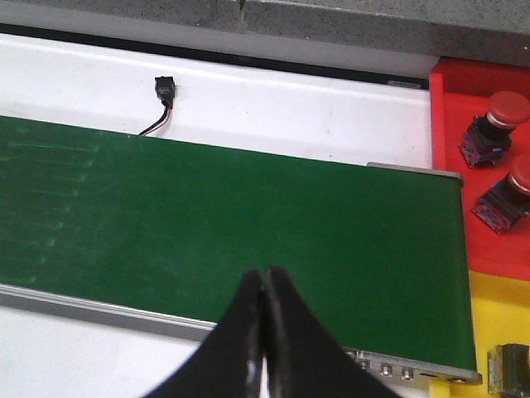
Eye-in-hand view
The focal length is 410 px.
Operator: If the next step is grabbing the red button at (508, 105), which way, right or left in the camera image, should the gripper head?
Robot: Right
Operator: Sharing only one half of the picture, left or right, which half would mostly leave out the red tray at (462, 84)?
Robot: Left
